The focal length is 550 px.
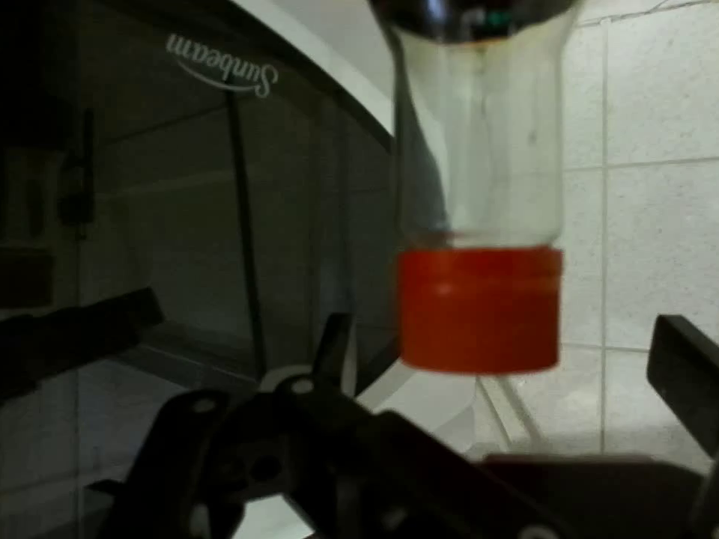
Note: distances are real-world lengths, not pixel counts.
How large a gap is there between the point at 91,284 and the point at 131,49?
0.229ft

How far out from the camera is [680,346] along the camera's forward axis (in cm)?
13.7

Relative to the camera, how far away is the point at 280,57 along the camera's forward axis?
0.673 ft

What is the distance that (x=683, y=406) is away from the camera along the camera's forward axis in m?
0.137

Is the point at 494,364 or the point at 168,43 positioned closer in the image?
the point at 494,364

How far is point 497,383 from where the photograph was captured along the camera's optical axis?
34.6 centimetres

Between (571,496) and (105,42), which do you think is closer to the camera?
(571,496)

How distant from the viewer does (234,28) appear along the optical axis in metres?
0.189

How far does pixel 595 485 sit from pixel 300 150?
16.9cm

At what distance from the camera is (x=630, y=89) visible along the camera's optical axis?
0.985 ft

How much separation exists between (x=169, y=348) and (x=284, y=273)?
5.4 cm

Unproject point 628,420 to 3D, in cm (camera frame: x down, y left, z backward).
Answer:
(8.8, -15.7, -31.1)

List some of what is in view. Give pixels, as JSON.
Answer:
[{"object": "soy sauce bottle", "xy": [482, 150]}]

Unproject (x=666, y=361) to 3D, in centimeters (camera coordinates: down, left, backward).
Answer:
(2.5, -8.4, -14.5)

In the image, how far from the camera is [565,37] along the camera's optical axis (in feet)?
1.007

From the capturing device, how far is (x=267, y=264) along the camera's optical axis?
21.6cm

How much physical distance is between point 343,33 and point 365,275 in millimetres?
105

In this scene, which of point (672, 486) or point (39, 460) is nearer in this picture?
point (672, 486)
